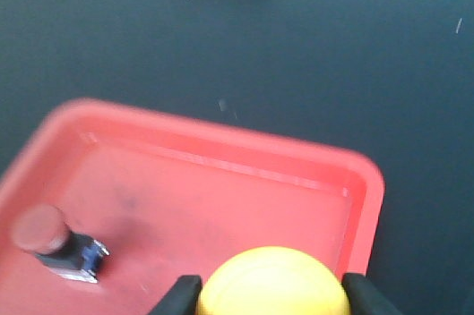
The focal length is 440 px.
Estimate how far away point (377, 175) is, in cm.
37.4
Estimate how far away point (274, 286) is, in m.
0.10
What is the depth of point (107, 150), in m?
0.45
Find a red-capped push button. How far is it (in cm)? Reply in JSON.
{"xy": [41, 233], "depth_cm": 32.1}
